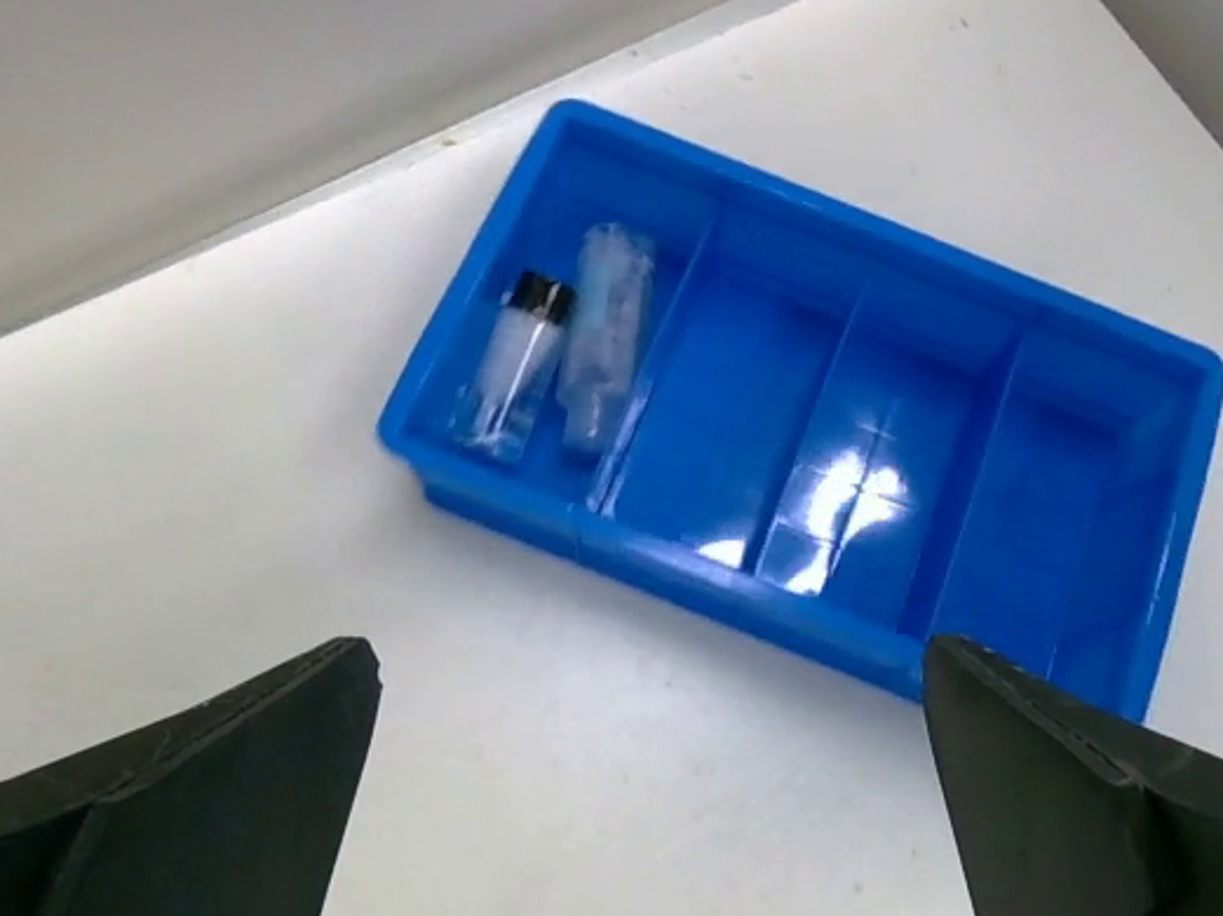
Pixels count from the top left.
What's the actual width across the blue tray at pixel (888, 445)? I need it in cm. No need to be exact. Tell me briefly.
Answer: The real-world width of the blue tray at pixel (888, 445) is close to 20 centimeters.
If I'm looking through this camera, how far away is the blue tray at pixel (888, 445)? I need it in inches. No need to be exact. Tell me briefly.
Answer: The blue tray at pixel (888, 445) lies at roughly 19 inches from the camera.
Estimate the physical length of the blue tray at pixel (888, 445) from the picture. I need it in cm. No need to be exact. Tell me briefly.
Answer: The longest measurement of the blue tray at pixel (888, 445) is around 34 centimeters.
